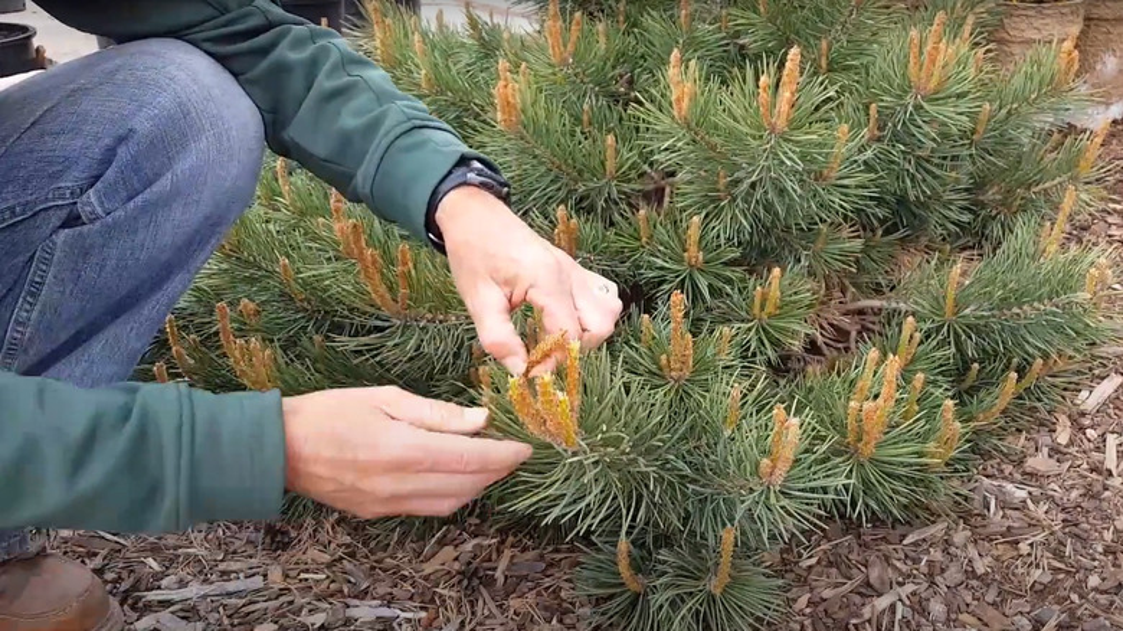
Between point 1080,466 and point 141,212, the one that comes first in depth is point 141,212.
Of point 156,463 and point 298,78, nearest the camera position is point 156,463.
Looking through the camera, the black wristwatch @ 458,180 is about 1.20 m away.
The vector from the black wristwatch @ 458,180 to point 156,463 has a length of 0.37 m.
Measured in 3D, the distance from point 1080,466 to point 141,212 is 0.97 m.
